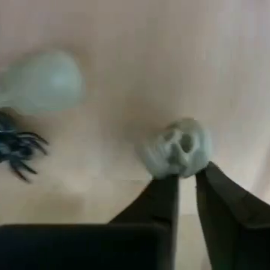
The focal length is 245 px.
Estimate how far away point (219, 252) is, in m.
0.074
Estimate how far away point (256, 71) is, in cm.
10.4
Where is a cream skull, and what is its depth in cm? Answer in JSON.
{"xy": [176, 147], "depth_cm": 10.0}
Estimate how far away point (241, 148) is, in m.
0.120
